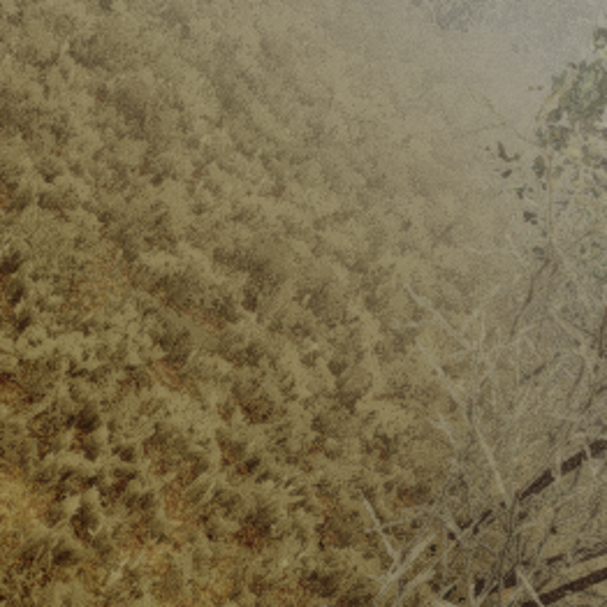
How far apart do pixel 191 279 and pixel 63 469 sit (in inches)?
103

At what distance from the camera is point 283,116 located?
1178cm

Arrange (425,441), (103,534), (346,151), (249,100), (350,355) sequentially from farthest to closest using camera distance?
(346,151) → (249,100) → (350,355) → (425,441) → (103,534)

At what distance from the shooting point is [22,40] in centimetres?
822

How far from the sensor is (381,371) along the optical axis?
8.80m

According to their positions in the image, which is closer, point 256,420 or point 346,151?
point 256,420

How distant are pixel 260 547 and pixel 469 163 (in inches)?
499

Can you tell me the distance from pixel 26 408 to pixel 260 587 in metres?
2.43

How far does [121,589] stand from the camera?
5334mm

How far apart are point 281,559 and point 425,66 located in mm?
16231

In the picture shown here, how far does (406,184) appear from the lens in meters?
13.1

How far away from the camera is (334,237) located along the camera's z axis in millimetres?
9953

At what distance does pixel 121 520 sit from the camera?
5382mm

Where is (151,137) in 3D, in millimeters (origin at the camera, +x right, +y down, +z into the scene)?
(-1818, -1976, 9068)

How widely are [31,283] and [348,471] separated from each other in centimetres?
342

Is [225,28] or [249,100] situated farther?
[225,28]

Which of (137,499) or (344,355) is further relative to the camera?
(344,355)

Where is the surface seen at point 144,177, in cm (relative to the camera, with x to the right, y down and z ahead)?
(-177, -140, 844)

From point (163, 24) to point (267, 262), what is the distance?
4.71 m

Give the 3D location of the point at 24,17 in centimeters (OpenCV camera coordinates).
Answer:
(-323, -330, 883)

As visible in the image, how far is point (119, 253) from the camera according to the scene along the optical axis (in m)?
7.38

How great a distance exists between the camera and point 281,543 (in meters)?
6.05

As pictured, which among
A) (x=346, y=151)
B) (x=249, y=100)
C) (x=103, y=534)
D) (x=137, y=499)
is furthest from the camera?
(x=346, y=151)
